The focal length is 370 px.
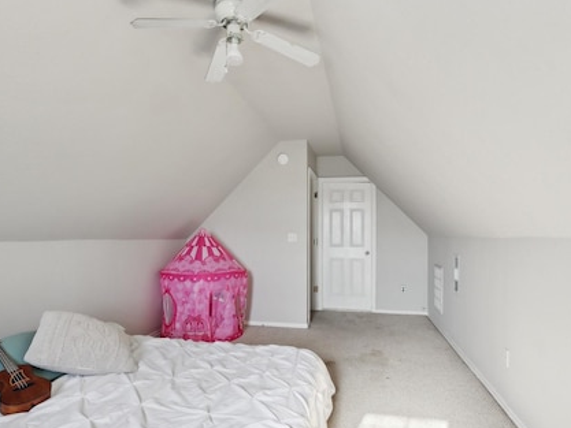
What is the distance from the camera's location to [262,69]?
2.64m

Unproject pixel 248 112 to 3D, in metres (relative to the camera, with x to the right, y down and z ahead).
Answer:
(-0.33, -0.92, 3.45)

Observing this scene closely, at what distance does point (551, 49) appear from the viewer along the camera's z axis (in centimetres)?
101

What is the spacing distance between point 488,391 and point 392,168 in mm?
2001

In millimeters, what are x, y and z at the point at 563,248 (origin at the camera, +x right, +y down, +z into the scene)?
(1347, 169, 1761)

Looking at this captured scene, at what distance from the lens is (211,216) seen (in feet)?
15.4

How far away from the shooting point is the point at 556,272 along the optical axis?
5.92 feet

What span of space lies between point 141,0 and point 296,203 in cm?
294

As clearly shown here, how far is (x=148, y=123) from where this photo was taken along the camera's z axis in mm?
2492

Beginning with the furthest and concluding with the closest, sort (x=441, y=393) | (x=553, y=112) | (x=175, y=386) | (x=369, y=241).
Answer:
(x=369, y=241) → (x=441, y=393) → (x=175, y=386) → (x=553, y=112)

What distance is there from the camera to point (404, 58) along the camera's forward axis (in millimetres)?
1663

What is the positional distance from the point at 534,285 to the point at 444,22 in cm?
153

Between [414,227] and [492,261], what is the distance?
2647 mm

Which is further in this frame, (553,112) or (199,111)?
(199,111)

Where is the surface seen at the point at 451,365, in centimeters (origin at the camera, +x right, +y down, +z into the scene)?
(145, 133, 313)

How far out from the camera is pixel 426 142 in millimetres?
2275

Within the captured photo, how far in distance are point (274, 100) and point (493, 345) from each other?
2567 mm

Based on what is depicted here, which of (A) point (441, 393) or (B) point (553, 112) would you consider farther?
(A) point (441, 393)

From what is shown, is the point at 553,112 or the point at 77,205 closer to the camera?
the point at 553,112

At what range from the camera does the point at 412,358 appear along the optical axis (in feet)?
10.9

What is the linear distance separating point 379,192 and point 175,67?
12.4 ft

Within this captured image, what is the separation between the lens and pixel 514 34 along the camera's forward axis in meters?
1.07

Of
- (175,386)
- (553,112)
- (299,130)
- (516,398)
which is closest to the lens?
(553,112)
